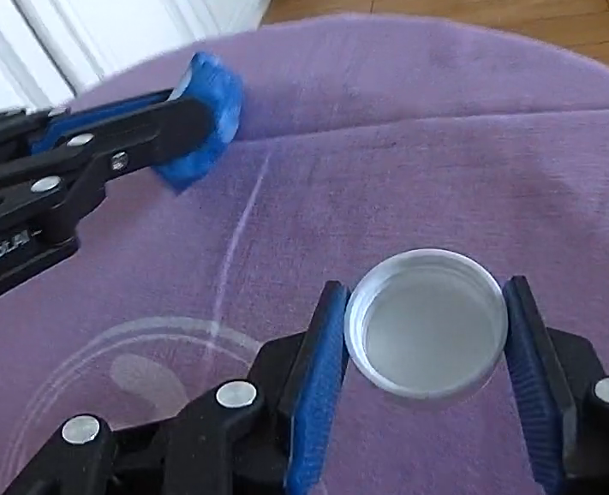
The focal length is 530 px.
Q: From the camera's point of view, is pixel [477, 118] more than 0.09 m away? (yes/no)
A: Yes.
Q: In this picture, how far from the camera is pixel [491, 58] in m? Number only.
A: 0.185
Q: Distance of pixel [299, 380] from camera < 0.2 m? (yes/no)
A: Yes.
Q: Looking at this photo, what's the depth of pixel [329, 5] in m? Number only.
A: 1.447
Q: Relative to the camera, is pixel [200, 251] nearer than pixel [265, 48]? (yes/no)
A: Yes.
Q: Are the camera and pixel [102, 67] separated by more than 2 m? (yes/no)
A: No.
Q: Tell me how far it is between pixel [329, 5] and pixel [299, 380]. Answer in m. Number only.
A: 1.542
